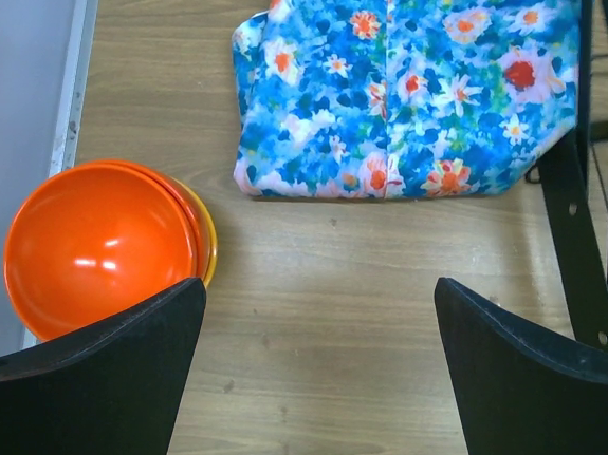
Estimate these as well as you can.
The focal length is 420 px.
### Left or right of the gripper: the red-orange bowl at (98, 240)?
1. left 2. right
1

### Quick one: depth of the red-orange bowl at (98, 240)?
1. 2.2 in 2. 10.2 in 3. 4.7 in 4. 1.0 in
2

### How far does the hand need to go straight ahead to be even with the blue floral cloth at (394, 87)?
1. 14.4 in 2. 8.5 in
2

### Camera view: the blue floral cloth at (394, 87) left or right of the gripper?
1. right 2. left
1

